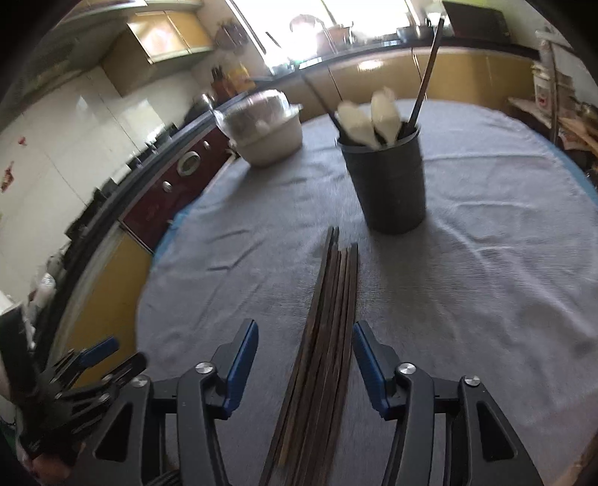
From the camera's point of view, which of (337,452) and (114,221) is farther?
(114,221)

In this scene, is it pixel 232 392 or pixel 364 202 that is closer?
pixel 232 392

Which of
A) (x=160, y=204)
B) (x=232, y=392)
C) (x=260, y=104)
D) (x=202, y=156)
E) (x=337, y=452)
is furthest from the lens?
(x=202, y=156)

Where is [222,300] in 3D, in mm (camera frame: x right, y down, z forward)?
(-102, 47, 279)

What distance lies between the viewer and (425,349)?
0.495 feet

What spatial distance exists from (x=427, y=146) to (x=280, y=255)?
0.993ft

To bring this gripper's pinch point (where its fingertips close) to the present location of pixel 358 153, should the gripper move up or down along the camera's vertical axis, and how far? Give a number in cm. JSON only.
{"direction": "up", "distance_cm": 12.7}

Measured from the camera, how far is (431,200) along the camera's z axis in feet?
0.774

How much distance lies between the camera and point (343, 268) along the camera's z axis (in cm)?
23.0

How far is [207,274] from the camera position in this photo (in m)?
0.328

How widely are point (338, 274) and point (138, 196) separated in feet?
1.736

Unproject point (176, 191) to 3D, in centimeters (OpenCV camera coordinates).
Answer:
(-36.2, -20.5, 56.5)

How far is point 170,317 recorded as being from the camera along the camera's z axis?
12.05 inches

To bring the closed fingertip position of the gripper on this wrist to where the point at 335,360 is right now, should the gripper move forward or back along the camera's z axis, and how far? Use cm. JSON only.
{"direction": "forward", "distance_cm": 4.7}

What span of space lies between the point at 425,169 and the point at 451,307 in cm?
21.0

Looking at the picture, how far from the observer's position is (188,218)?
0.503 meters

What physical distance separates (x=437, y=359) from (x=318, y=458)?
4.63 inches

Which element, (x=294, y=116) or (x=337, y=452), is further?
(x=294, y=116)

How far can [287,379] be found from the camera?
0.183m

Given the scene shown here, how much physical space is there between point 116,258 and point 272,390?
0.466 metres

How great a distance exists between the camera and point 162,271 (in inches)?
15.98

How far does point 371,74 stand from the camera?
77.9 cm

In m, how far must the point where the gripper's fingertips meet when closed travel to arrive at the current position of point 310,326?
0.079

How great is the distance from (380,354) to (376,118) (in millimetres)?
215

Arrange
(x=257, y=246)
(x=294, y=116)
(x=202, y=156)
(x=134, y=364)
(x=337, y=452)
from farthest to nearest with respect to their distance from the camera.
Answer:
(x=202, y=156) → (x=294, y=116) → (x=257, y=246) → (x=134, y=364) → (x=337, y=452)

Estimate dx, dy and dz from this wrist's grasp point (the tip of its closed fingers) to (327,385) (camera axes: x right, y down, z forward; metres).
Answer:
(0.019, 0.061, 0.036)

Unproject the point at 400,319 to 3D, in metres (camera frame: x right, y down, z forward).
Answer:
(0.081, 0.046, 0.176)
